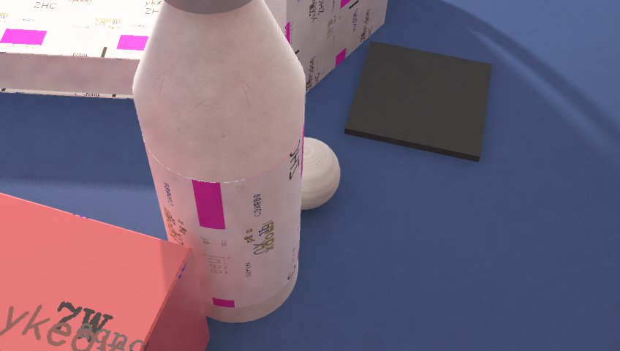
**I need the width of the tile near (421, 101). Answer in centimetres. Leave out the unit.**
7.2

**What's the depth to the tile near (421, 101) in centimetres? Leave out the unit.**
37.6

